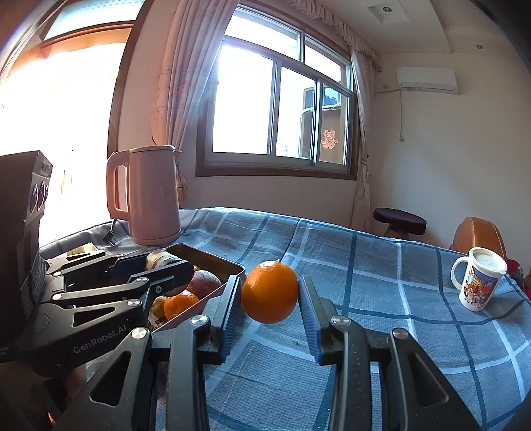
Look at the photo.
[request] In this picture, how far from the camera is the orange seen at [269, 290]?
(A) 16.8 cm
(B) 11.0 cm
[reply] (B) 11.0 cm
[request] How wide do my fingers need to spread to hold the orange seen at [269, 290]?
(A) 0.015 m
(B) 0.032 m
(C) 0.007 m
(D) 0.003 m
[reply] (B) 0.032 m
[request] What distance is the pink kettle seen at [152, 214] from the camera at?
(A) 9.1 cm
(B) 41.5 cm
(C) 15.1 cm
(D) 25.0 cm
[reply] (B) 41.5 cm
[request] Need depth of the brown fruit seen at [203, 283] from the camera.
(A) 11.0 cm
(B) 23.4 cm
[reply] (B) 23.4 cm
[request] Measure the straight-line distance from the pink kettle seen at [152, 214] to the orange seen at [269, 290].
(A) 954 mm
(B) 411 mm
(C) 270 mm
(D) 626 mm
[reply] (B) 411 mm
